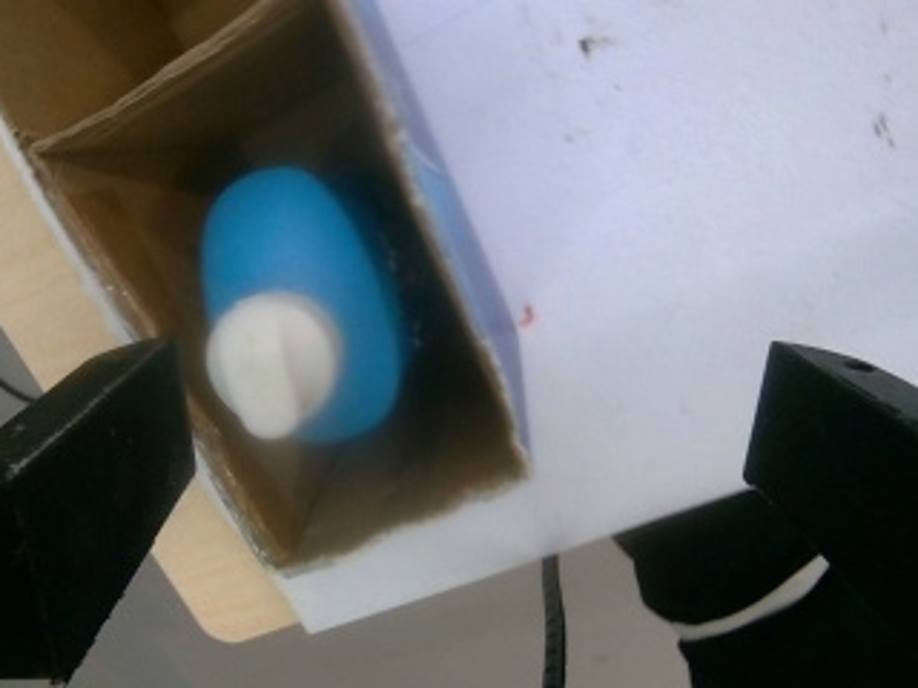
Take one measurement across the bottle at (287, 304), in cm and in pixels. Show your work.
True size ~ 5.6 cm
Edges: (209, 310), (398, 297)
Size in the image = sqrt((398 - 209)**2 + (310 - 297)**2) = 189 px
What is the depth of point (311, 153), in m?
0.32
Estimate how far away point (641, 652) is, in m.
1.12
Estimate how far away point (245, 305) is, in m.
0.15
